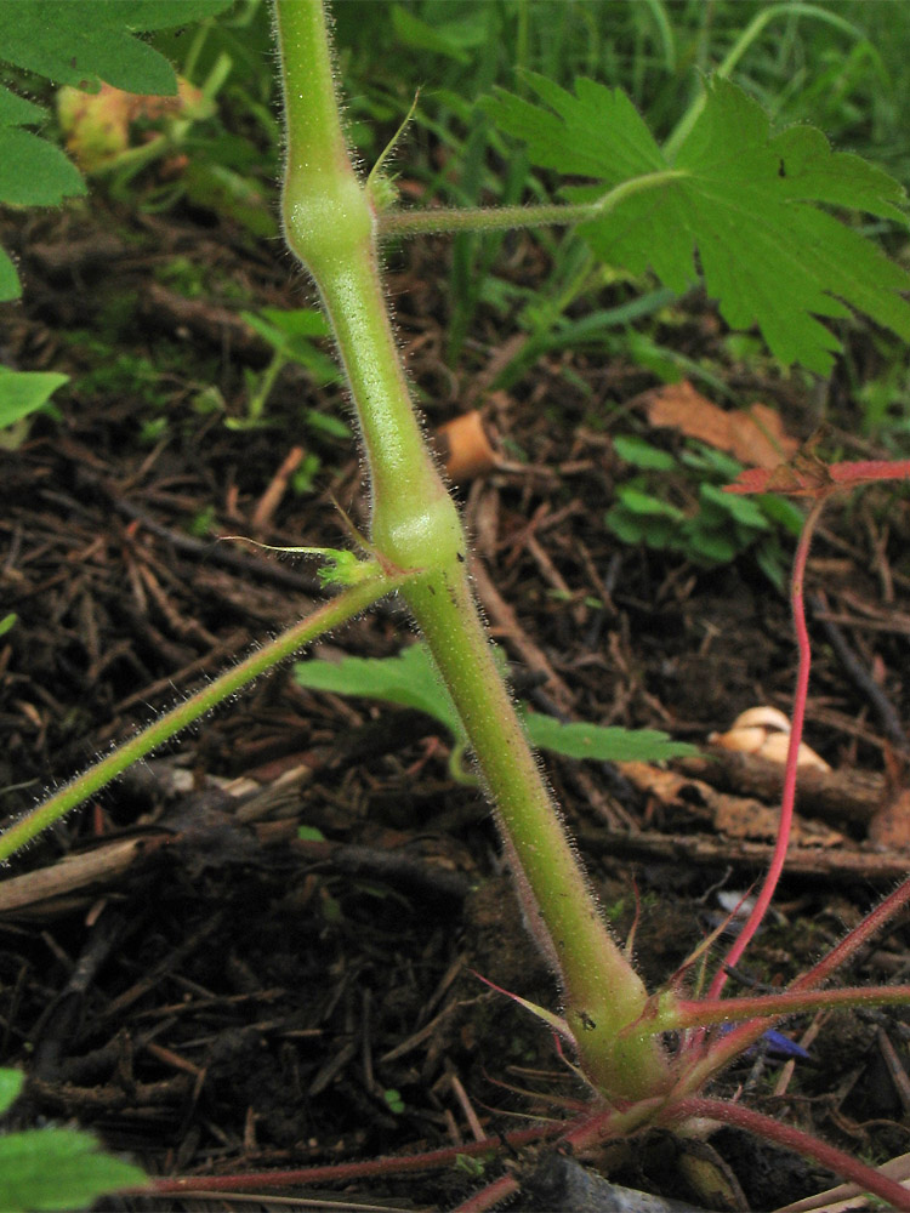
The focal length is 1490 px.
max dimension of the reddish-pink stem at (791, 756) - 56 millimeters
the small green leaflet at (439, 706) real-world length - 52 millimeters
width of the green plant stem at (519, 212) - 2 millimeters
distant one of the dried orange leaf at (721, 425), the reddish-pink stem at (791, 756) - The dried orange leaf
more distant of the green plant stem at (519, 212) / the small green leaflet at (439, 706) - The small green leaflet
